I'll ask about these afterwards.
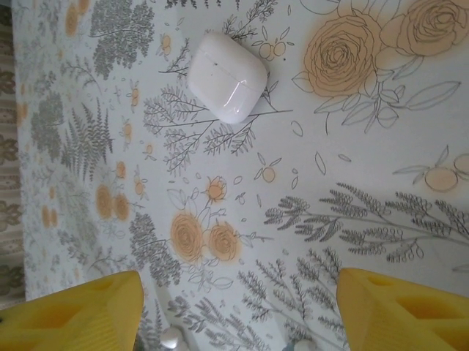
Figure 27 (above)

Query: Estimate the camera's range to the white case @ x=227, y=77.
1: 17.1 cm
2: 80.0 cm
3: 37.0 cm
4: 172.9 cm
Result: 1
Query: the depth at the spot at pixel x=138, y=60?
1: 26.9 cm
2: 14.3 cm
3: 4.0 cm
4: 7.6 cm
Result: 1
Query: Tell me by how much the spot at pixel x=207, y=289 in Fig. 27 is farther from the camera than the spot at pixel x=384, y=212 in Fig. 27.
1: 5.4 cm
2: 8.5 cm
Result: 2
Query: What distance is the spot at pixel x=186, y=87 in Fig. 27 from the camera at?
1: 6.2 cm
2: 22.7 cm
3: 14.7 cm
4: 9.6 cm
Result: 2
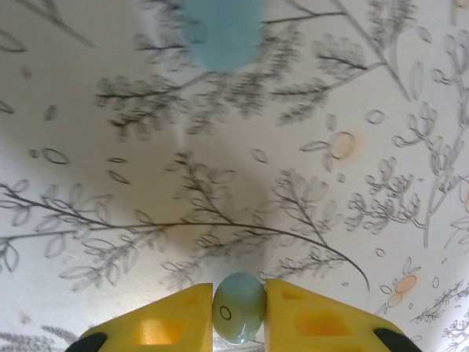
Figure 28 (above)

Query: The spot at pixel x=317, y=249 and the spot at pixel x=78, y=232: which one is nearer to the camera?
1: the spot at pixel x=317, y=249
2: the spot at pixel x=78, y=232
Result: 2
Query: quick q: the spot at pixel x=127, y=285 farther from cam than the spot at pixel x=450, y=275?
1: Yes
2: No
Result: 2
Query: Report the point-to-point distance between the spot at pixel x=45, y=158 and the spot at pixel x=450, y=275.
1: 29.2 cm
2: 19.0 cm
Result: 2
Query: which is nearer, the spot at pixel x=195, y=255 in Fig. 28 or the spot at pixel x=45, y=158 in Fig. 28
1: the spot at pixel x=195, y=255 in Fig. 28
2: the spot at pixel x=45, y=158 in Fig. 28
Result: 2
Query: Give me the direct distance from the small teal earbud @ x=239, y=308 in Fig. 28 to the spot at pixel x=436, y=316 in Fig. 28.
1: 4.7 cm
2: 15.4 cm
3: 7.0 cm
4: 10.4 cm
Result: 2
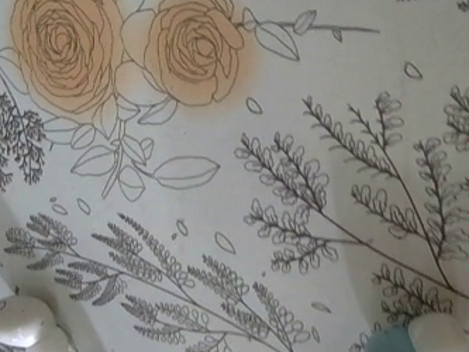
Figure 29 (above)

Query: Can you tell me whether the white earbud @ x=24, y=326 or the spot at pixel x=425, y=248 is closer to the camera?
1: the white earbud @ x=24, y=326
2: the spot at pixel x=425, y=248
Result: 2
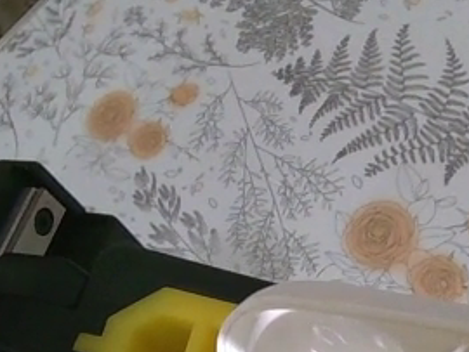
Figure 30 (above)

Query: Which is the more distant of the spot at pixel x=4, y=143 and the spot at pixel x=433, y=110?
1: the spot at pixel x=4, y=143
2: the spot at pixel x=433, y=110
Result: 1
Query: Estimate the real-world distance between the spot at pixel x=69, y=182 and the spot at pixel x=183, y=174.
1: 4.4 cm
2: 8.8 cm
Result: 2
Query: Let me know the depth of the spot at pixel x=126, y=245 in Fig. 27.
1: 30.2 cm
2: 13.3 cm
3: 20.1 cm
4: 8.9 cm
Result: 1
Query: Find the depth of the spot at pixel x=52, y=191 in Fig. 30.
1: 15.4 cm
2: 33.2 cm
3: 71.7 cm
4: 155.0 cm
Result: 1
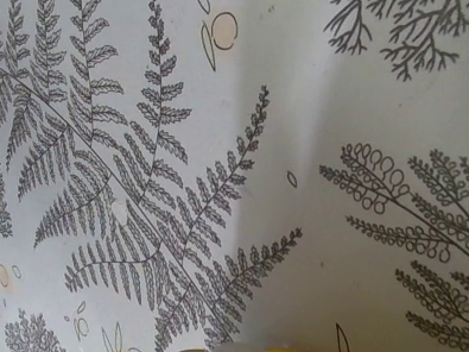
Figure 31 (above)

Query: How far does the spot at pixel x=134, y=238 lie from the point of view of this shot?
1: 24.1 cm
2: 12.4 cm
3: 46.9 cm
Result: 2
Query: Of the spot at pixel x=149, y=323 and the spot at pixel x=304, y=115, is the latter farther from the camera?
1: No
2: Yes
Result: 1
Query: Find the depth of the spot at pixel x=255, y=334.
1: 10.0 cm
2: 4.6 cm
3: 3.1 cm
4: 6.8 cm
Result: 1
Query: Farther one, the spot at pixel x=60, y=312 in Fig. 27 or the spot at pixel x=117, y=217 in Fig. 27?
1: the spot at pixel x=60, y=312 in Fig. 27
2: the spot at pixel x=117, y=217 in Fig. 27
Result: 2
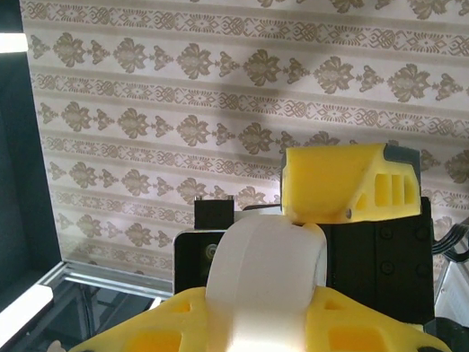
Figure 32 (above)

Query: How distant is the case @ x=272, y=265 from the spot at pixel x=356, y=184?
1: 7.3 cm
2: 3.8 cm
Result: 2
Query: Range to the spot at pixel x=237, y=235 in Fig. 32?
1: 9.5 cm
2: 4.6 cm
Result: 1
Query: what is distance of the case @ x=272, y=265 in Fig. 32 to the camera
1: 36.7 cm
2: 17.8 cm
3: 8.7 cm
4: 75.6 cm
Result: 3
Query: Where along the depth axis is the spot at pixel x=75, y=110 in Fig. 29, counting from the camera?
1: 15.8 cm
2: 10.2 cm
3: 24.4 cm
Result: 1
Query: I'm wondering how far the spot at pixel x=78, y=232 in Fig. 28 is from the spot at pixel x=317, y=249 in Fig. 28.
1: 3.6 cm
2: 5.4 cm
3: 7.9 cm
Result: 3
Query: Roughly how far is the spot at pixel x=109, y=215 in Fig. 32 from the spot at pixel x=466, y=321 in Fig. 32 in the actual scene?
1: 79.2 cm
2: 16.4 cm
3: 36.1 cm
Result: 1
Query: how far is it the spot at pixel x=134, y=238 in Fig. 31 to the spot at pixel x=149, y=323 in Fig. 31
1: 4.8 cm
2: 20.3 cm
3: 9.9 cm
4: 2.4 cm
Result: 4
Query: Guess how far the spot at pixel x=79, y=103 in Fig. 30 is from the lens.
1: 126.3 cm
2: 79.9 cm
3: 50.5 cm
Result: 3
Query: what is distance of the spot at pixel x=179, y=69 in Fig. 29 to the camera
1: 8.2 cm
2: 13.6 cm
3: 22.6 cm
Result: 2
